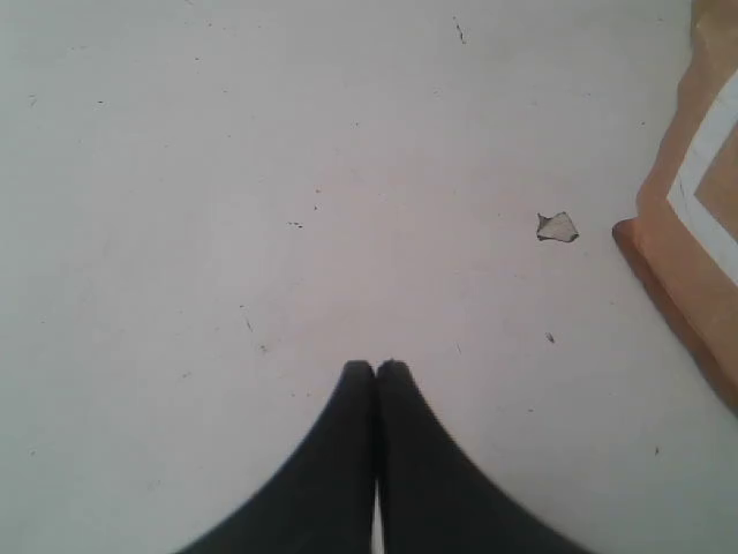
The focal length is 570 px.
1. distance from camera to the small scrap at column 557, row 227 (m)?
The camera is separated from the small scrap at column 557, row 227 by 0.277 m.
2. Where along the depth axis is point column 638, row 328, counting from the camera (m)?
Relative to the camera, point column 638, row 328 sits at a depth of 0.235 m.
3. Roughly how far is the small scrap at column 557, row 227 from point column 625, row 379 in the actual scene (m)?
The distance of the small scrap at column 557, row 227 from point column 625, row 379 is about 0.083 m.
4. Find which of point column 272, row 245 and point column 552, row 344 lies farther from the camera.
In this photo, of point column 272, row 245 and point column 552, row 344, the more distant one is point column 272, row 245.
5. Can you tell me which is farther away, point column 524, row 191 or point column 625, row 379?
Measured from the camera, the farther of point column 524, row 191 and point column 625, row 379 is point column 524, row 191.
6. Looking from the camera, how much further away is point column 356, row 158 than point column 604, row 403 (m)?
In this image, point column 356, row 158 is behind point column 604, row 403 by roughly 0.112 m.
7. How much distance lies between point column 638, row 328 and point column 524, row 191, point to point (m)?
The actual distance between point column 638, row 328 and point column 524, row 191 is close to 0.093 m.
